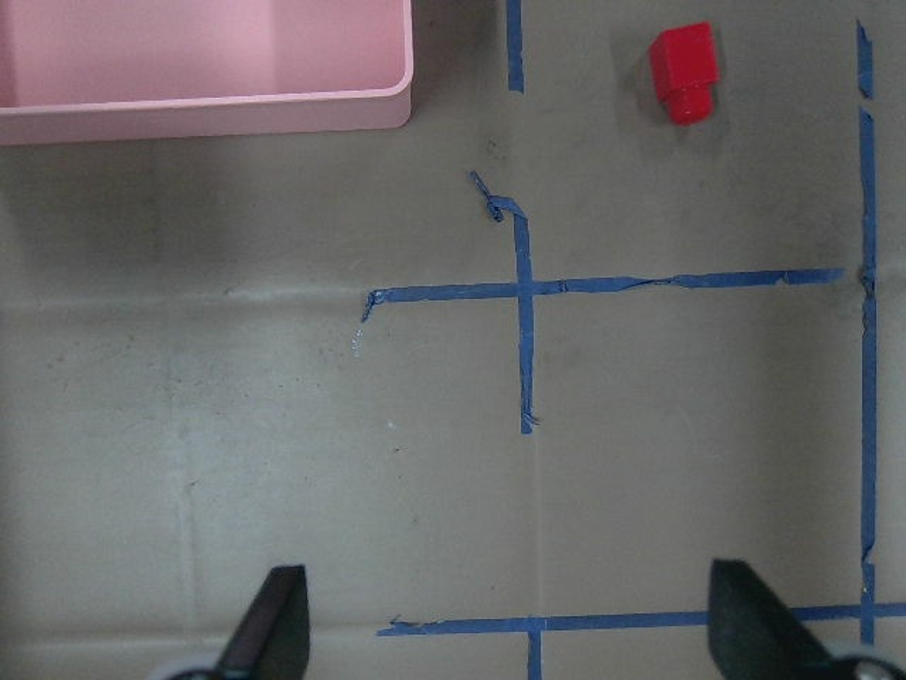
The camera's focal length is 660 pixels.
the red block target offset from fingertips (m; count right and up and forward as positive): 0.131, 0.205, 0.280
